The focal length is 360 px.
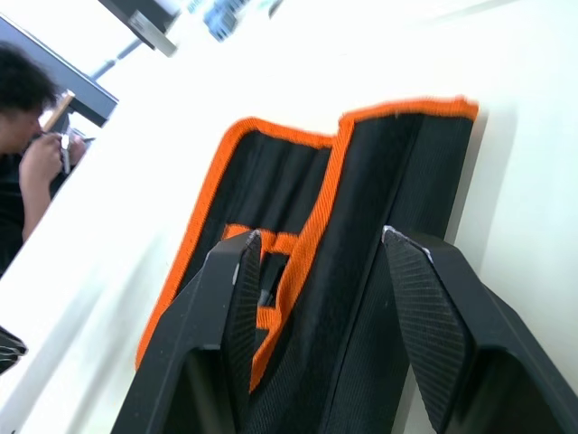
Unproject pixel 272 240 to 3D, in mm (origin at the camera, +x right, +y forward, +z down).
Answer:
(-8, 182, 13)

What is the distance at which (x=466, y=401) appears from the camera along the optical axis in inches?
2.43

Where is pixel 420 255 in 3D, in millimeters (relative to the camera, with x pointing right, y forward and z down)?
(28, 75, 9)

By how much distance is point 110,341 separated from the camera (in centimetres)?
26.6

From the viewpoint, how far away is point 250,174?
0.707 ft

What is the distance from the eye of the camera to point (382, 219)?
0.489 feet

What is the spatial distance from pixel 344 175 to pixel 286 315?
68 mm

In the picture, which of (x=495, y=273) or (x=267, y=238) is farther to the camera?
(x=267, y=238)

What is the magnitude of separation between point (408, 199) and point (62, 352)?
324mm

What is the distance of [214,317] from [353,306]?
8.4cm

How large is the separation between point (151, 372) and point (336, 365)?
8.4 cm

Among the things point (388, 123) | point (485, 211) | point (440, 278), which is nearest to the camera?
point (440, 278)

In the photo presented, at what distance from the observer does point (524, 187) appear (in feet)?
0.42

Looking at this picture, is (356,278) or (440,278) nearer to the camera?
(440,278)

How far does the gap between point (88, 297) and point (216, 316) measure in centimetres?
32.7

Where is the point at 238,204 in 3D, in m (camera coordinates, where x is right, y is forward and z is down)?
(-0.029, 0.210, -0.006)

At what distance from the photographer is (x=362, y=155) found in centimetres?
16.3

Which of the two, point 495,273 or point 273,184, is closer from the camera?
point 495,273

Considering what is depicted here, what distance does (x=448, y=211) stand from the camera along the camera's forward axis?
140 millimetres

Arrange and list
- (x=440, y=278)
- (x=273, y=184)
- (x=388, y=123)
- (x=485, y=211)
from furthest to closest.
(x=273, y=184), (x=388, y=123), (x=485, y=211), (x=440, y=278)

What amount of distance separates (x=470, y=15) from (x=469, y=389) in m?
0.21

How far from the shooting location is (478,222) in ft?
0.43

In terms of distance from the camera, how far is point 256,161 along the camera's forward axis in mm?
217
